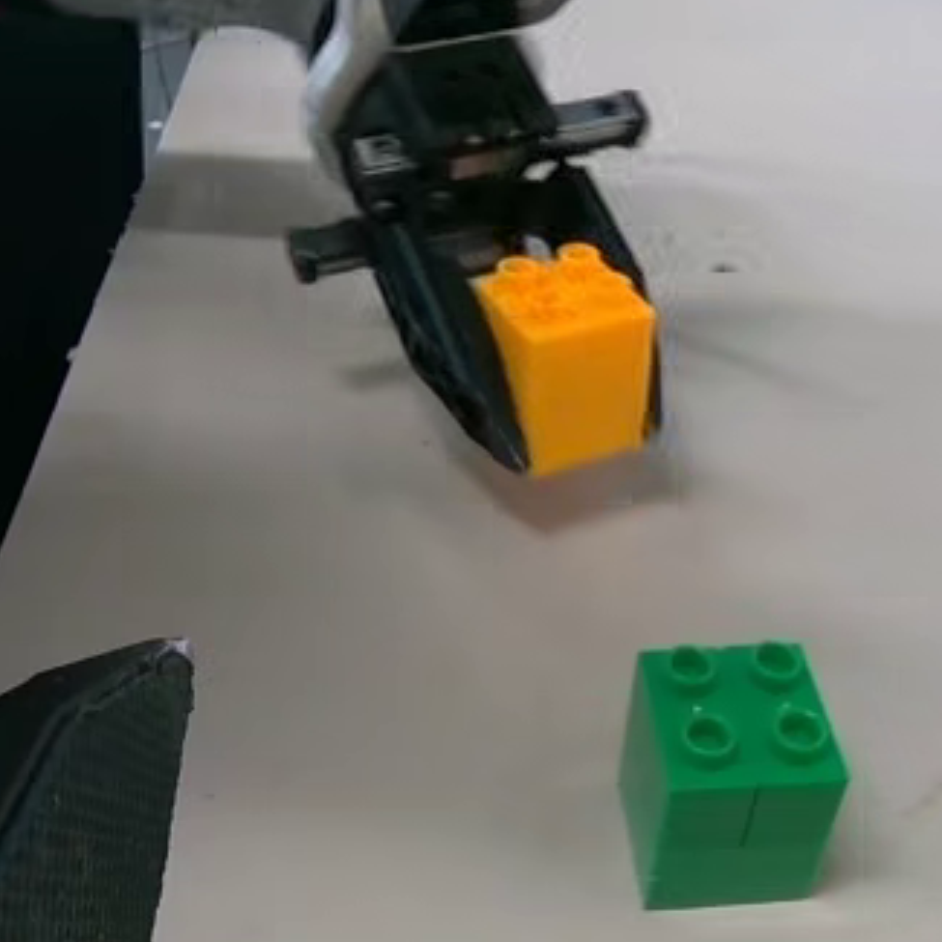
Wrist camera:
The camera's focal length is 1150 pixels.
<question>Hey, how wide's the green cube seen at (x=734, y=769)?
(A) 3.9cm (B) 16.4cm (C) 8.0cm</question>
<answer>A</answer>
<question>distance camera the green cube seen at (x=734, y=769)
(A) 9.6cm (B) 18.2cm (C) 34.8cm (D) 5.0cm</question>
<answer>B</answer>
